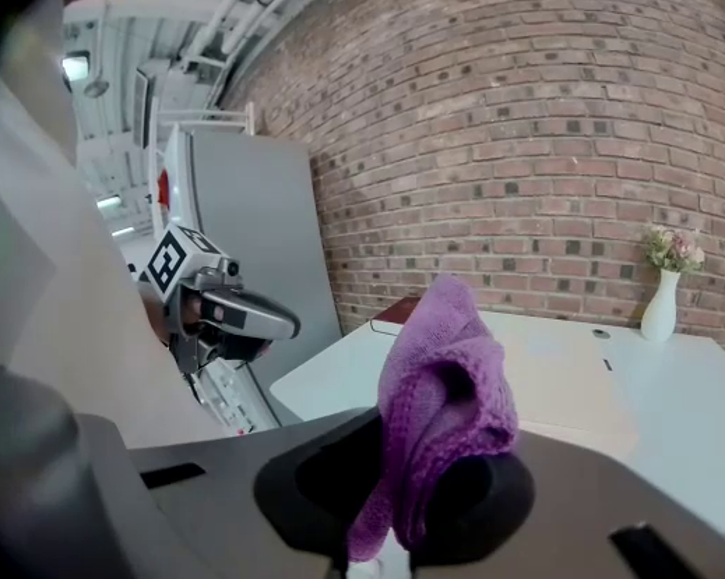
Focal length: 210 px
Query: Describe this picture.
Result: A gripper holds a purple cloth near a white table with a vase of flowers, in front of a brick wall, with another hand-held gripper at the left.
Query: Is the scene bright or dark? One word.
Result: Bright
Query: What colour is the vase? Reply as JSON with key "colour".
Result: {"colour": "white"}
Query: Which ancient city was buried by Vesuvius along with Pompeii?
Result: Herculaneum
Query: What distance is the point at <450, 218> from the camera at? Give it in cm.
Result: The camera is separated from the point at <450, 218> by 66.4 cm.
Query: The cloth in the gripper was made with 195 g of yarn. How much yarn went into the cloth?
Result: 195 g
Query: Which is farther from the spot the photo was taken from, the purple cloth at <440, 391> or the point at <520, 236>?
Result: Between the purple cloth at <440, 391> and the point at <520, 236>, the more distant from the lens is the point at <520, 236>.
